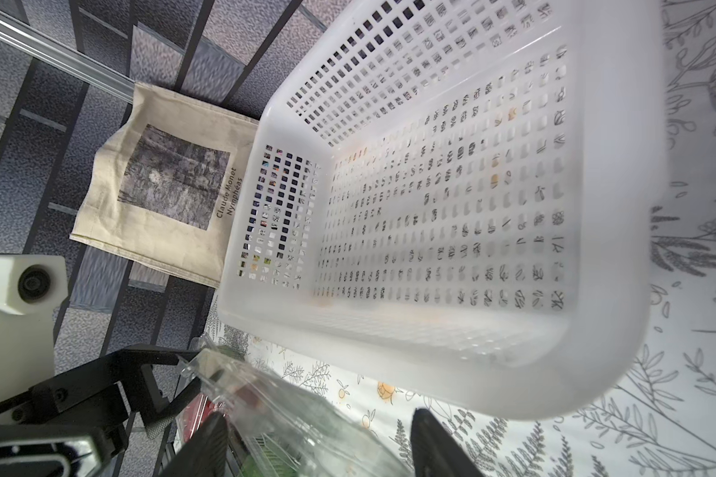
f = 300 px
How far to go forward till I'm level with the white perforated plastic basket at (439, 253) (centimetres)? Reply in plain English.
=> It's 15.9 cm.
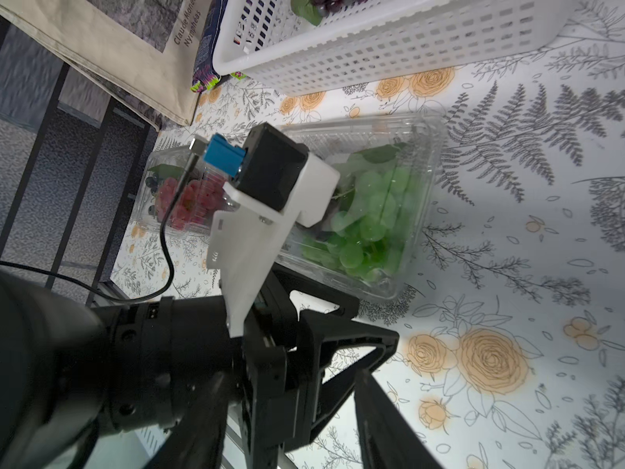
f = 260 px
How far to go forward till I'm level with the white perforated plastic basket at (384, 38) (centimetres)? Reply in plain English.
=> It's 20.5 cm.
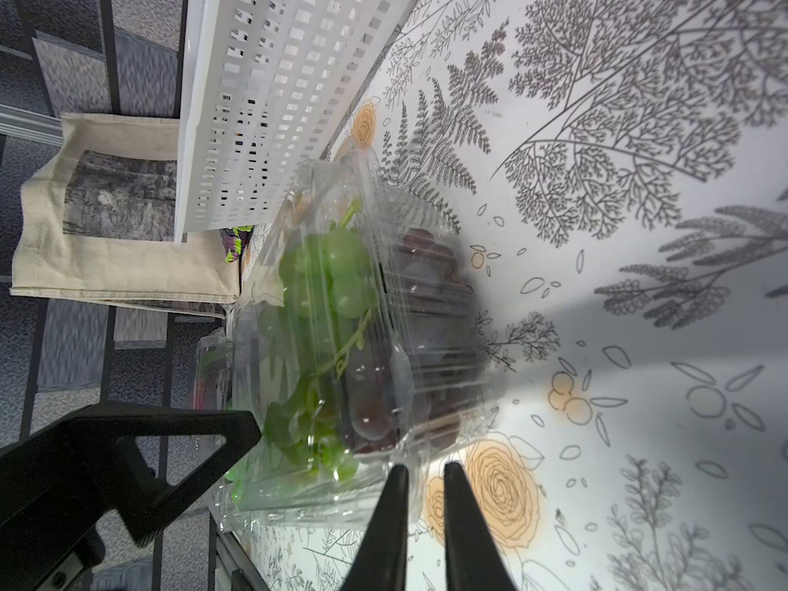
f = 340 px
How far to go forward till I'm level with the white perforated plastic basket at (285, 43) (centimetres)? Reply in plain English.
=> It's 17.3 cm.
